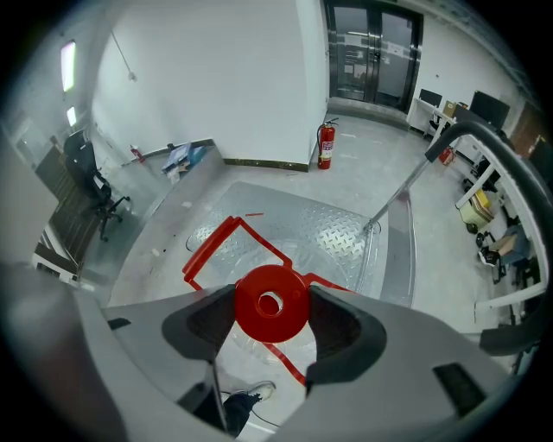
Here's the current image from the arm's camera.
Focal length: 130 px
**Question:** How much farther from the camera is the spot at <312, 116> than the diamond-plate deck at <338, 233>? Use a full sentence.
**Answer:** The front-to-back separation from the diamond-plate deck at <338, 233> back to the spot at <312, 116> is 25.9 cm.

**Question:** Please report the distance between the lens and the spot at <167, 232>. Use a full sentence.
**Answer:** Relative to the camera, the spot at <167, 232> sits at a depth of 101.7 cm.

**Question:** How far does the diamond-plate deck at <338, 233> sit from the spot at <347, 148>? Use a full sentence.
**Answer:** The actual distance between the spot at <347, 148> and the diamond-plate deck at <338, 233> is close to 129.7 cm.

